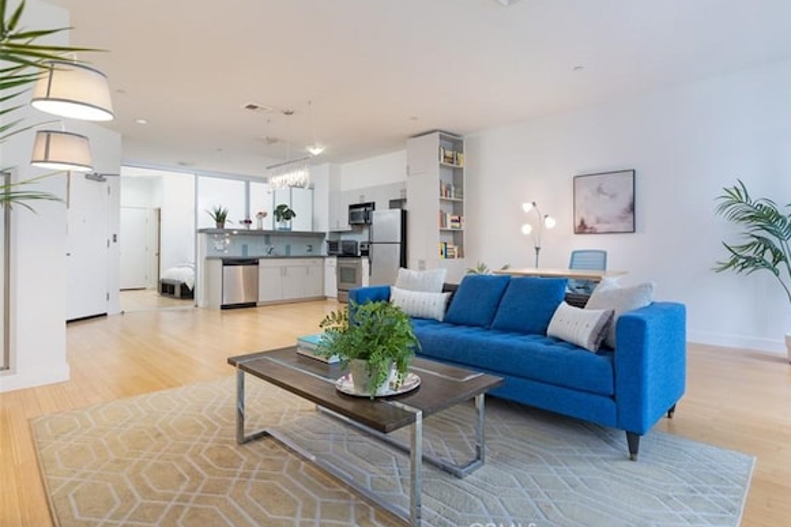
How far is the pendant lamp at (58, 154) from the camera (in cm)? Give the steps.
Edges: (32, 148), (92, 157)
Real size ≈ 38.1 cm
Apparent size = sqrt((92 - 32)^2 + (157 - 148)^2) = 61 px
Focal length ≈ 430 px
Distance from the camera = focal length * real size / apparent size = 430 * 38.1 / 61 = 268.6 cm
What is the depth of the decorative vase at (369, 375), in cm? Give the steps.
Edges: (348, 367), (394, 367)
Real size ≈ 19.0 cm
Apparent size = 394 - 348 = 46 px
Distance from the camera = focal length * real size / apparent size = 430 * 19.0 / 46 = 177.6 cm
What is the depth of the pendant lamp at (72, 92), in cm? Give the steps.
Edges: (31, 94), (111, 94)
Real size ≈ 36.8 cm
Apparent size = 111 - 31 = 80 px
Distance from the camera = focal length * real size / apparent size = 430 * 36.8 / 80 = 197.8 cm
